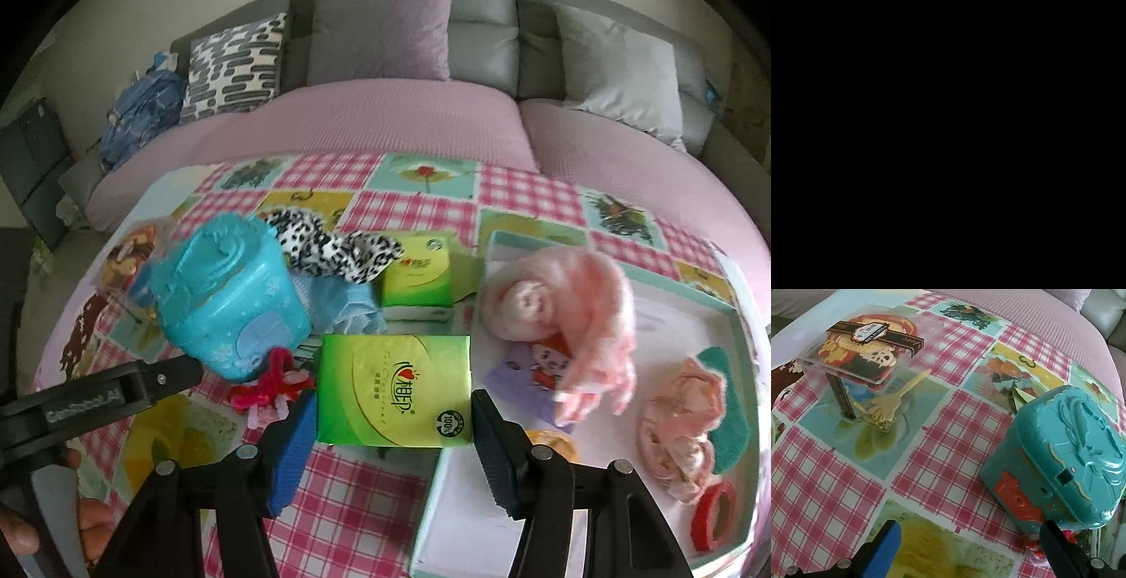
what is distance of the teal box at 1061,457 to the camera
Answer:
3.2 in.
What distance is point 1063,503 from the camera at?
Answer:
3.2 in.
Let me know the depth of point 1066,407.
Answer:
3.9 in.
